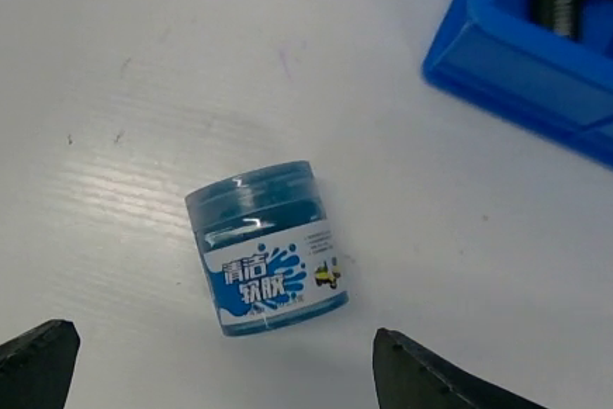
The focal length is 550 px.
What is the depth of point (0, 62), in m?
0.303
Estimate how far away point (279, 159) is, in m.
0.301
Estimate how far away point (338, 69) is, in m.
0.298
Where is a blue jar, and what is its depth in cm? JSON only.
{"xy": [269, 257], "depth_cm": 24.0}
